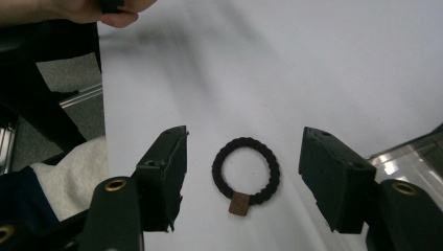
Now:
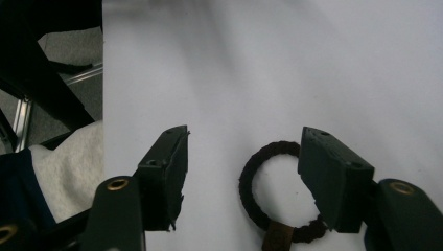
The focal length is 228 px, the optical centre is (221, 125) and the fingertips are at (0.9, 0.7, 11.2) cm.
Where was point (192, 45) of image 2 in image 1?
[175, 71]
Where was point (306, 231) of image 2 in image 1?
[258, 196]
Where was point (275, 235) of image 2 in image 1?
[237, 201]
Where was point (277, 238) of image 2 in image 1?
[239, 203]
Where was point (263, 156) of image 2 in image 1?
[229, 149]
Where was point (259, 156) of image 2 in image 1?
[226, 149]
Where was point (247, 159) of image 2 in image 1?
[217, 152]
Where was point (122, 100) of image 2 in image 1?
[120, 116]
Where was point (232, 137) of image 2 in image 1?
[206, 137]
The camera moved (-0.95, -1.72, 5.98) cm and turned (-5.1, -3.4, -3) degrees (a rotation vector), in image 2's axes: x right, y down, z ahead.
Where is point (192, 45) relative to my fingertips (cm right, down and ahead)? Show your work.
Same point in image 1: (175, 71)
Lens distortion: small
Without the rotation = (175, 71) rotated by (5.1, 3.4, 3) degrees = (191, 48)
Disparity in y = 48 - 45 = 3 px, too small to triangulate
Estimated depth: about 22.3 cm
Right of the camera = (x - centre x) * depth / focal length = (192 - 221) * 22.3 / 228 = -2.8 cm
Down from the camera = (y - centre y) * depth / focal length = (45 - 125) * 22.3 / 228 = -7.8 cm
Offset = (right, down, depth) - fingertips = (-2.8, -7.8, 22.3) - (0.9, 0.7, 11.2) = (-3.7, -8.5, 11.1) cm
Would closing now pinch that exact spot? no
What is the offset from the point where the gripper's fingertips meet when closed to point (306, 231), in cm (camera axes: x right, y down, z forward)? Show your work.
Same point in image 1: (258, 196)
Lens distortion: small
Without the rotation = (258, 196) rotated by (5.1, 3.4, 3) degrees = (268, 177)
Disparity in y = 177 - 231 = -54 px
Pixels from centre = 177 - 125 = 52 px
Depth = (focal length * move down - pixels from centre * move ahead) / disparity = (228 * (-1.72) - 52 * 5.98) / (-54) = (-392.16 - 310.96) / (-54) = -703.12 / (-54) = 13.0 cm
Right of the camera = (x - centre x) * depth / focal length = (306 - 221) * 13.0 / 228 = 4.8 cm
Down from the camera = (y - centre y) * depth / focal length = (231 - 125) * 13.0 / 228 = 6.0 cm
Offset = (right, down, depth) - fingertips = (4.8, 6.0, 13.0) - (0.9, 0.7, 11.2) = (3.9, 5.3, 1.8) cm
Would closing now pinch that exact spot? no
